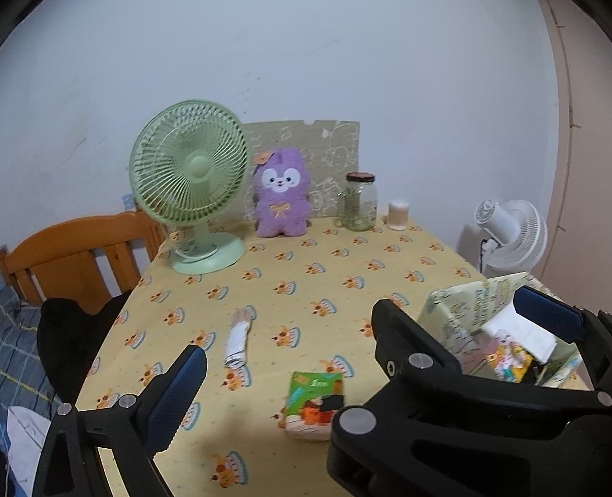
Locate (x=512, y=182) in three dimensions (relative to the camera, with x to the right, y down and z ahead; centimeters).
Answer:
(85.4, -30.3, 78.7)

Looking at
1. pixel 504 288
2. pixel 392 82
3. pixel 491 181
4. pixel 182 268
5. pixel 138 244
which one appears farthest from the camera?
pixel 491 181

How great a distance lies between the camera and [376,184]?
2.372 feet

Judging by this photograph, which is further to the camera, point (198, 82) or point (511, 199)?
point (511, 199)

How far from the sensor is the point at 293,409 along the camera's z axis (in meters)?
0.20

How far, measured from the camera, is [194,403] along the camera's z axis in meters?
0.23

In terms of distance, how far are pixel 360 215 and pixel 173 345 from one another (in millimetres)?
503

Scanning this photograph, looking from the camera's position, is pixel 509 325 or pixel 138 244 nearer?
pixel 509 325

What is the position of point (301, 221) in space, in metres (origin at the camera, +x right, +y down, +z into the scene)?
(-0.011, -0.065, 0.613)

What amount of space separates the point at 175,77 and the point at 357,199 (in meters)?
0.58

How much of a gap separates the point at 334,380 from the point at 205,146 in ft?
1.23

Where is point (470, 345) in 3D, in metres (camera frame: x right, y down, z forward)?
(0.136, 0.076, 0.169)

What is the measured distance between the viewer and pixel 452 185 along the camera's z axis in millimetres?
759

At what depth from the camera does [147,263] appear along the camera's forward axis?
68.4 cm

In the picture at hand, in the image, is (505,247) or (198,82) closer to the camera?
(198,82)

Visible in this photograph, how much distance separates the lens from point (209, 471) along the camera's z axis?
15.5 cm

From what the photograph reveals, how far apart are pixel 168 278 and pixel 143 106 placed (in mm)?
477

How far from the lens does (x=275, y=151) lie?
61.9 centimetres

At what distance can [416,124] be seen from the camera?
2.160 feet

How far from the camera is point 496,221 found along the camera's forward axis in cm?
63.1

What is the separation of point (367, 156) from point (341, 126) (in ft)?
0.38

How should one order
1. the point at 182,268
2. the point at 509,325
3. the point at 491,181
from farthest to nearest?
the point at 491,181 > the point at 182,268 > the point at 509,325

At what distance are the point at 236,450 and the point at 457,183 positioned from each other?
0.93 meters
